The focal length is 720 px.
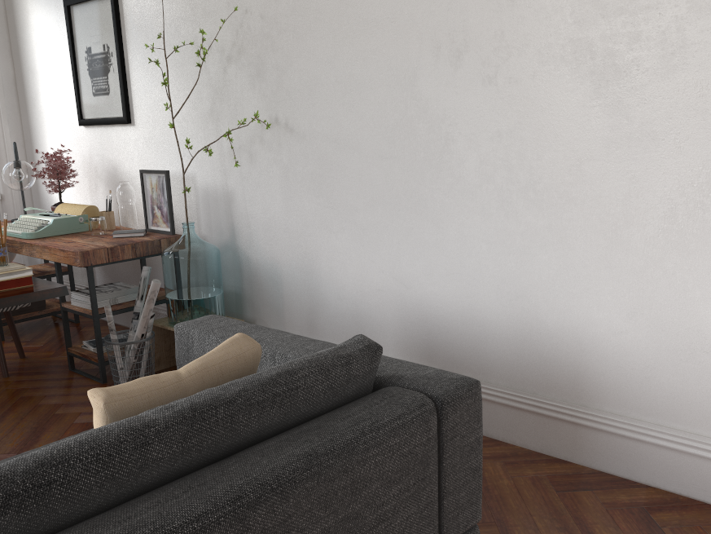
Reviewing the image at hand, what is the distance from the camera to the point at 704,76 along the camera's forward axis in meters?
2.34

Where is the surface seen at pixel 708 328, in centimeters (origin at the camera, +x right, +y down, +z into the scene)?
(120, 21, 245)

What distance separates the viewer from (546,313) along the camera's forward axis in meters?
2.86

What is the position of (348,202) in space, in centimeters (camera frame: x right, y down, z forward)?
(-3, -31, 348)

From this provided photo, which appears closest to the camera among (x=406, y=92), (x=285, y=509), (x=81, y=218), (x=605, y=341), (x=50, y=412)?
(x=285, y=509)

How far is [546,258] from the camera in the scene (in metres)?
2.82

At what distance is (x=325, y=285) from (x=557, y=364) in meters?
1.30

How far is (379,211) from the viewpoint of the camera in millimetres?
3359

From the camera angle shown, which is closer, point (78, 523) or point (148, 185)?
point (78, 523)

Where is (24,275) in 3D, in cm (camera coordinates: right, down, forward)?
(-133, 3, 291)

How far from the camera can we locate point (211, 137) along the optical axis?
13.5 feet

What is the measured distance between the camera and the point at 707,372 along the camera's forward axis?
8.10ft

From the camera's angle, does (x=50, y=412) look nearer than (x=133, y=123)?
Yes

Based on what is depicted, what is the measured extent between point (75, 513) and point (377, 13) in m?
2.50

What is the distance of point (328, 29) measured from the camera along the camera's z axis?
133 inches

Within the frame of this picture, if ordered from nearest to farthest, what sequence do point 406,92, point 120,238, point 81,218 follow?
point 406,92 < point 120,238 < point 81,218

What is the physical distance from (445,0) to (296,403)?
1.92 metres

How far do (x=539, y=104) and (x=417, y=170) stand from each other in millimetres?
636

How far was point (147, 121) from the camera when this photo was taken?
4528 millimetres

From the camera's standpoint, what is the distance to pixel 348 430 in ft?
5.49

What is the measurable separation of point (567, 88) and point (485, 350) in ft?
3.66

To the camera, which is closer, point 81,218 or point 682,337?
point 682,337

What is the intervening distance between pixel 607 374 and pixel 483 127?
42.6 inches
